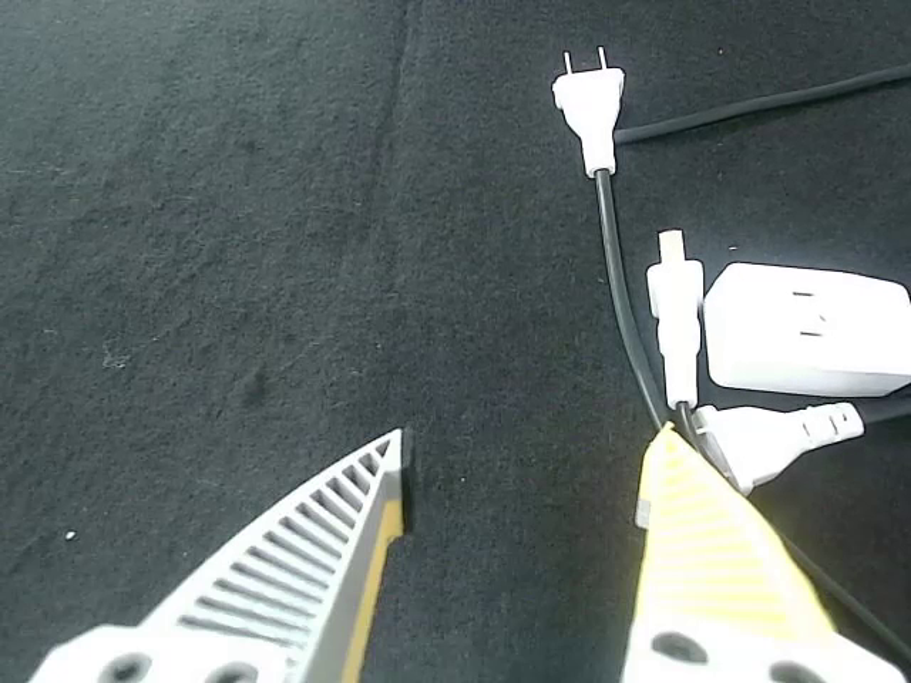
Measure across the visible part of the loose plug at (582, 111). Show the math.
Actual span: about 2.1 cm
Edges: (560, 110), (618, 115)
Apparent span = sqrt((618 - 560)^2 + (115 - 110)^2) = 58 px
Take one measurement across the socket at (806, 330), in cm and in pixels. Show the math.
Actual span: about 3.4 cm
Edges: (801, 395), (812, 269)
Apparent span = sqrt((812 - 801)^2 + (395 - 269)^2) = 126 px
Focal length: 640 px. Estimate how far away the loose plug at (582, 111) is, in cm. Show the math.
Depth = focal length * actual span / apparent span = 640 * 2.1 / 58 = 23.2 cm
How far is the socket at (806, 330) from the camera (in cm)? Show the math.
Depth = focal length * actual span / apparent span = 640 * 3.4 / 126 = 17.3 cm
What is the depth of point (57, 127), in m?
0.275
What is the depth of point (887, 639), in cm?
14.7
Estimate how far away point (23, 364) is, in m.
0.217
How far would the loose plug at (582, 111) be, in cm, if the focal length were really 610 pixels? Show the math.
Depth = focal length * actual span / apparent span = 610 * 2.1 / 58 = 22.1 cm
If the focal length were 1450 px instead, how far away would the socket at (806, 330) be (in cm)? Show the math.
Depth = focal length * actual span / apparent span = 1450 * 3.4 / 126 = 39.1 cm
